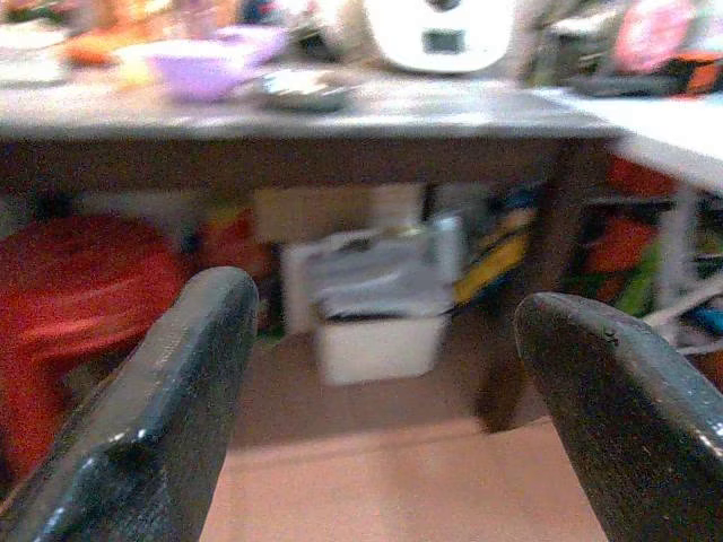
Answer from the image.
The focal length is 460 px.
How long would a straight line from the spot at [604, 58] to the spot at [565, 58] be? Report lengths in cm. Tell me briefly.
The real-world distance between the spot at [604, 58] and the spot at [565, 58] is approximately 12.3 cm.

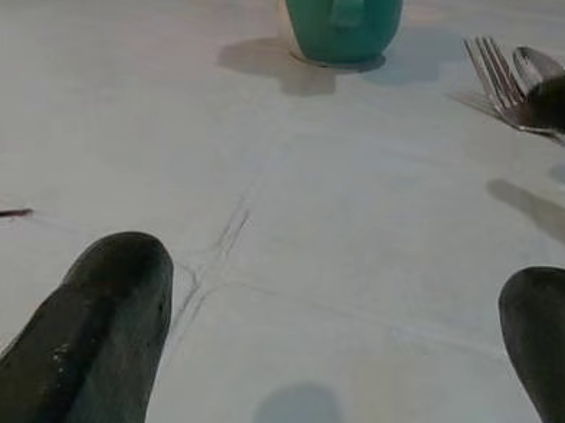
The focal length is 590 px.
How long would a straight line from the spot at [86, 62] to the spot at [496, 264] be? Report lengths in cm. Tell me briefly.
The real-world distance between the spot at [86, 62] and the spot at [496, 264] is approximately 26.2 cm.

